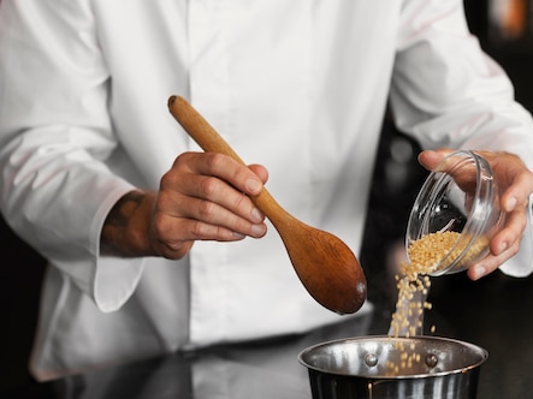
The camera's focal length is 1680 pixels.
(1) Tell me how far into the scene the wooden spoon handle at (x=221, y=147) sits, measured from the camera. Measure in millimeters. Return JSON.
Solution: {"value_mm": 1578}
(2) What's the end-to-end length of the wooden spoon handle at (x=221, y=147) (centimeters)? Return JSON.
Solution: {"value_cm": 15.9}
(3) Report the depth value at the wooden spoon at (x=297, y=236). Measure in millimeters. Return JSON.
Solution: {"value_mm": 1547}
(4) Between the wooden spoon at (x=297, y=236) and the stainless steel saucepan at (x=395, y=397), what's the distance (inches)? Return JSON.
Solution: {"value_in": 8.8}
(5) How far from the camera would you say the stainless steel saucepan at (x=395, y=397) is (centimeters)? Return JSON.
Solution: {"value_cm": 139.1}
